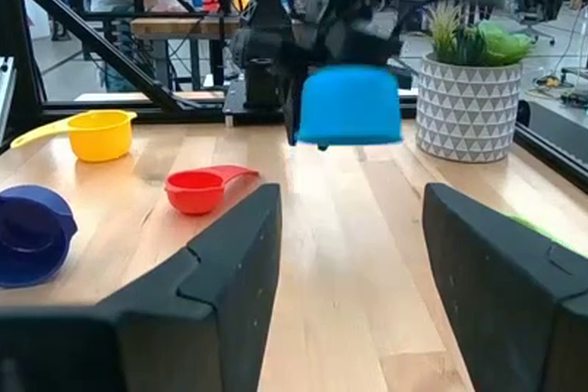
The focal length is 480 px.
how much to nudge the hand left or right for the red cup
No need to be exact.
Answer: Left by 14 cm.
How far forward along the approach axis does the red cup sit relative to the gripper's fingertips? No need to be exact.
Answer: 35 cm.
